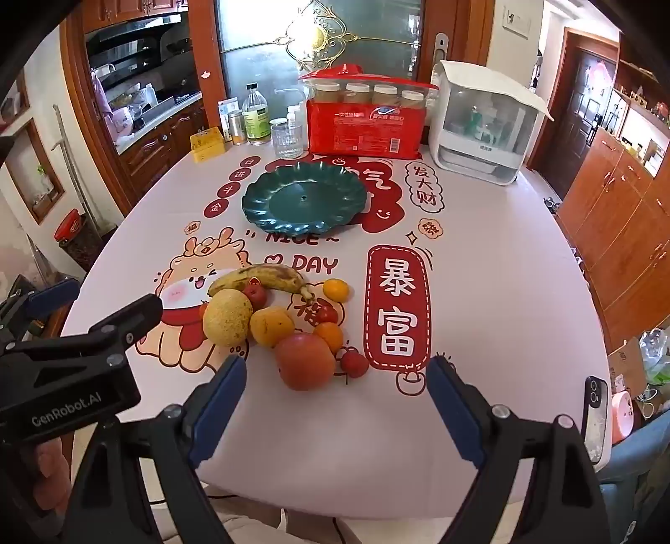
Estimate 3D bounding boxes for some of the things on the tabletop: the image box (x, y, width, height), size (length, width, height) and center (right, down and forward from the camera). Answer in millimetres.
yellow pear: [202, 289, 51, 57]; [62, 54, 66]; [-127, 66, 296] mm
small orange fruit: [322, 279, 28, 24]; [36, 23, 27]; [1, 30, 348] mm

